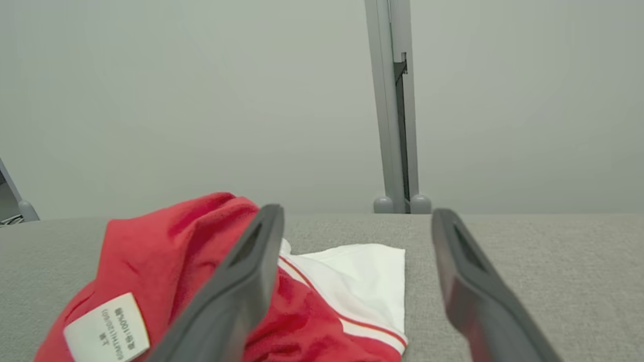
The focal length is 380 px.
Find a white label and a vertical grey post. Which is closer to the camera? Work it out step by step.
White label: at (107, 338), depth ≈ 14.4 cm
Vertical grey post: at (28, 210), depth ≈ 96.9 cm
Compare the depths: 14.4 < 96.9
Closer to the camera: white label
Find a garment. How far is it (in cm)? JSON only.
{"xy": [310, 361], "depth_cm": 20.3}
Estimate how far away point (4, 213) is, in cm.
145.5
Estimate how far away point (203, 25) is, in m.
0.643
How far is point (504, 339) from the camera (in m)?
0.070
